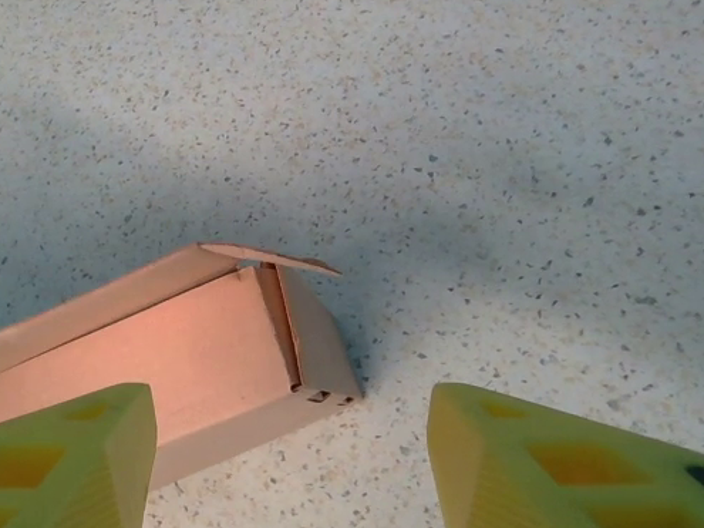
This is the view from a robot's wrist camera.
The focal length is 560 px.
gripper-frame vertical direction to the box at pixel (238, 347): down
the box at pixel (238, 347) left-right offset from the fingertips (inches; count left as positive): 0.6
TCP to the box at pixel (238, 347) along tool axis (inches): 2.3
